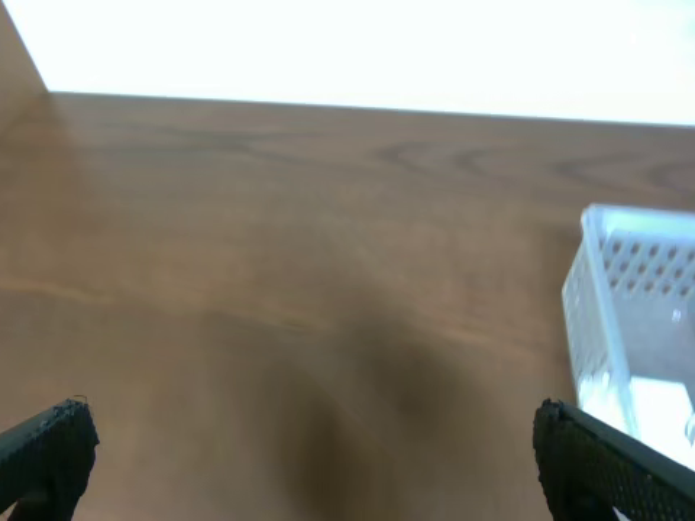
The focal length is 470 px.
[request] Find the distance between the point at (x=164, y=107) and the camera. Answer in cm. Number only.
[reply] 63
[request] between the point at (x=25, y=48) and the point at (x=325, y=278) which is further from camera
[reply] point at (x=25, y=48)
[request] Range to the point at (x=165, y=44)? Answer in cm. Number only.
[reply] 59
